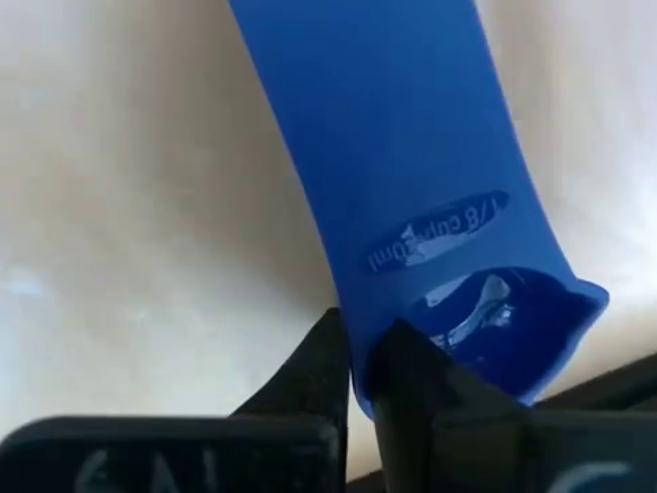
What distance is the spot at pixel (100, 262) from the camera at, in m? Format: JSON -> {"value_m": 0.083}
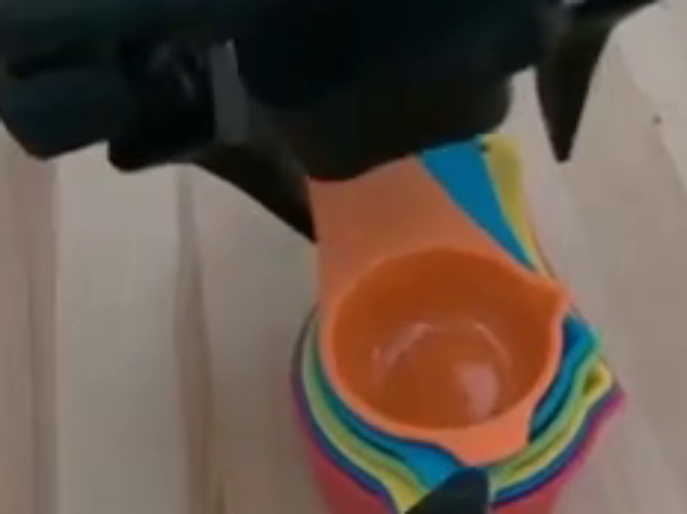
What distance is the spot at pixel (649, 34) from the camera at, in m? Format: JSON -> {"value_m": 0.428}
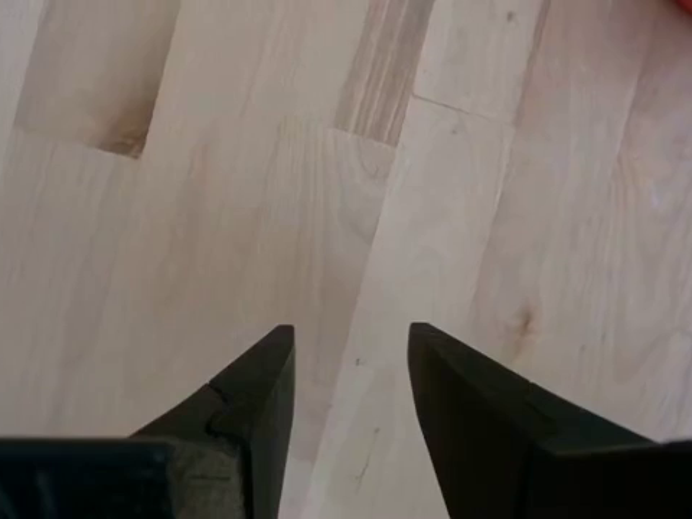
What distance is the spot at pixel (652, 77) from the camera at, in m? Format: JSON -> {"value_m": 0.209}
